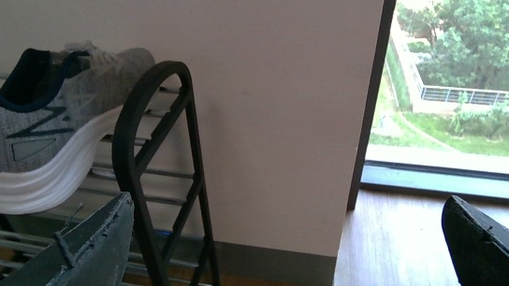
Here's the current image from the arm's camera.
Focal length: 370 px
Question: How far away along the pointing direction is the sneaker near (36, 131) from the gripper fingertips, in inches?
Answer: 7.2 in forward.

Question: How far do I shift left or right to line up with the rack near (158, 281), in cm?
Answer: About 13.2 cm to the left.

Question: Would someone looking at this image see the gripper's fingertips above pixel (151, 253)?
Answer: Yes.

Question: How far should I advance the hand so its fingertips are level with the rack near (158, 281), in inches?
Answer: Still 8.8 in.

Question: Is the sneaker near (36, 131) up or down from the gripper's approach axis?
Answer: Move the gripper down.

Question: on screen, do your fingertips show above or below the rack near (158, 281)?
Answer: The fingertips appear above the rack near (158, 281) in the photo.

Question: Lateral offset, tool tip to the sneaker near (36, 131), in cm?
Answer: Estimate: 19.1 cm to the left.

